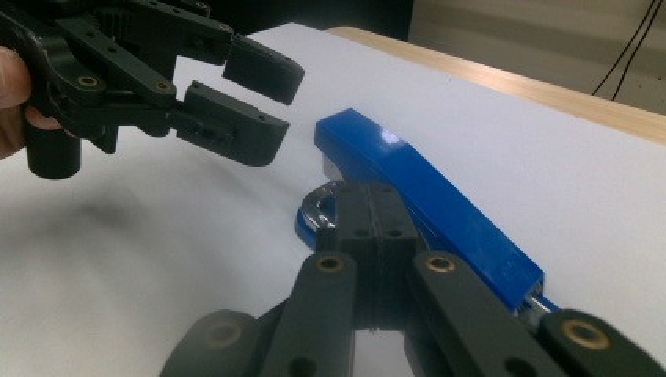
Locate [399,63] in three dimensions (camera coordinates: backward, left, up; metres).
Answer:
(-0.365, -0.073, 0.135)

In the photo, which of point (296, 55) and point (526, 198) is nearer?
point (526, 198)

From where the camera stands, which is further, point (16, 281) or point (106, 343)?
point (16, 281)

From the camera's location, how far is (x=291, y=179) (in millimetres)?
221

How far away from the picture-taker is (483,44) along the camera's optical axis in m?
1.308

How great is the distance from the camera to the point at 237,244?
7.16 inches

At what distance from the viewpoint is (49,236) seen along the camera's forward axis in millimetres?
192

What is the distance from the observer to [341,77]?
34.3 cm

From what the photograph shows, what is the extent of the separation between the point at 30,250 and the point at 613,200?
327 mm

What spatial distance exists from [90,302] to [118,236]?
42 millimetres

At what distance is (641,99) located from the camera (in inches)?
42.13

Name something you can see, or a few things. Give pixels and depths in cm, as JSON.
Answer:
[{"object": "stapler", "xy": [428, 204], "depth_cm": 13.0}]

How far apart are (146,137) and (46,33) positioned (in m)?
0.168

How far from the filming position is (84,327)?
149 millimetres

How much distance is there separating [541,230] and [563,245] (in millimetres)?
12

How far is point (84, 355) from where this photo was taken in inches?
5.48

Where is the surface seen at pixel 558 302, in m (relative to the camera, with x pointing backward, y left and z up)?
(-0.148, -0.099, -0.050)

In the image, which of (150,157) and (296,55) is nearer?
(150,157)
